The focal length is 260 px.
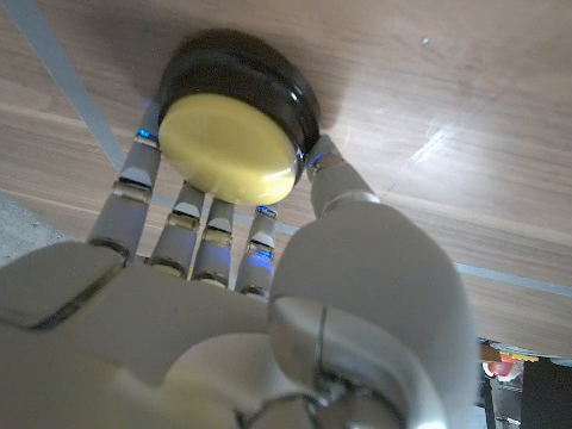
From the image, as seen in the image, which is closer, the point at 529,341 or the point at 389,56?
the point at 389,56

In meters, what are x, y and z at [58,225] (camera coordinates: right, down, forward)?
(-0.380, 0.017, 0.405)

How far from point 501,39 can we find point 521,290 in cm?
27.7

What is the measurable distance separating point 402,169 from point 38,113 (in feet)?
0.819

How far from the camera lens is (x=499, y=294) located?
31.2cm

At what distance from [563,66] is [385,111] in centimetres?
5.9

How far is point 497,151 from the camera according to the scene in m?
0.146

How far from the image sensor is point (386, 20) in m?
0.102

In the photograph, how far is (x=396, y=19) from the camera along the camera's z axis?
4.00 inches

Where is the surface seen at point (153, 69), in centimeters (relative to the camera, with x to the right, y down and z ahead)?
(-6.9, -6.9, 13.2)

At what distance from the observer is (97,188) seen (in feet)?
0.855

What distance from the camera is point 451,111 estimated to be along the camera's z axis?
0.426 feet

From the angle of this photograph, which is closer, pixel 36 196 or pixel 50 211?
pixel 36 196

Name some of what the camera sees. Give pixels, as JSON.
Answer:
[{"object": "button", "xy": [231, 129]}]

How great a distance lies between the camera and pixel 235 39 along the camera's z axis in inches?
4.23

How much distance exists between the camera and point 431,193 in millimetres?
182

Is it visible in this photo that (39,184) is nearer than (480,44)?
No

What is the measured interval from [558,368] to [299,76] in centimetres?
104.4
